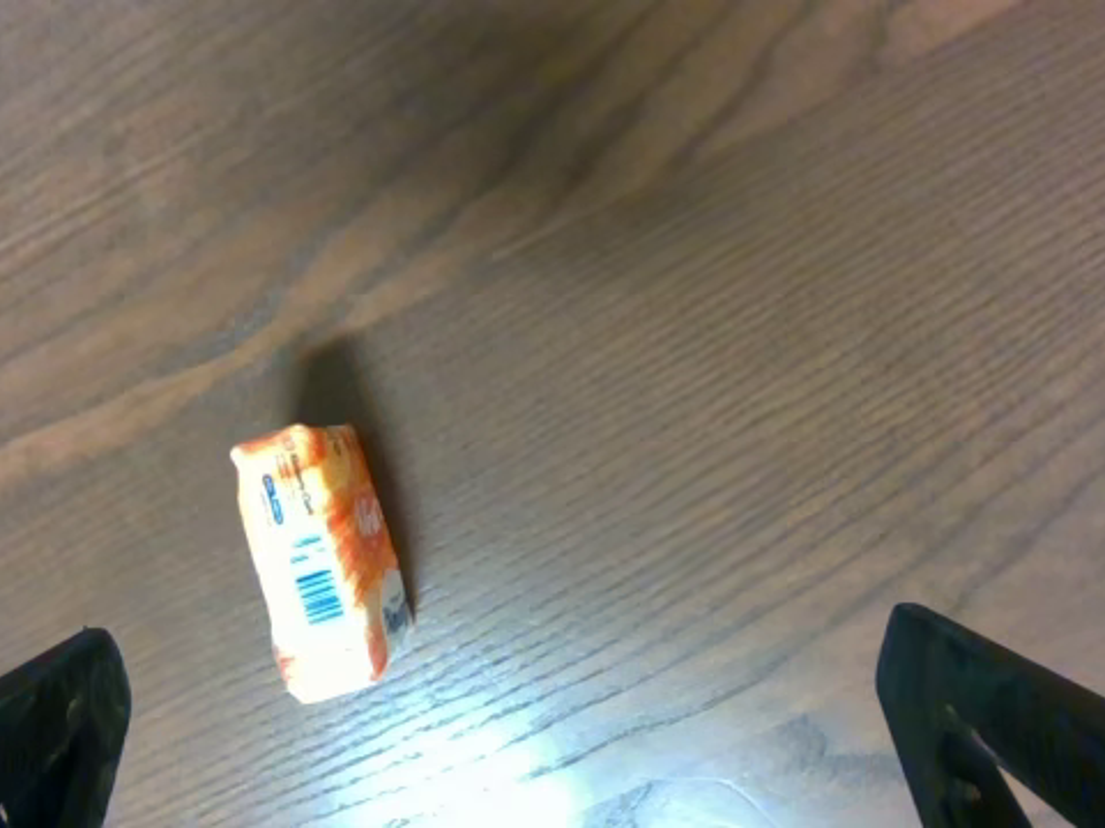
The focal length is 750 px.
depth from camera for the small orange tissue pack -> 0.205m
How big is the small orange tissue pack along its longest side? -> 0.075m
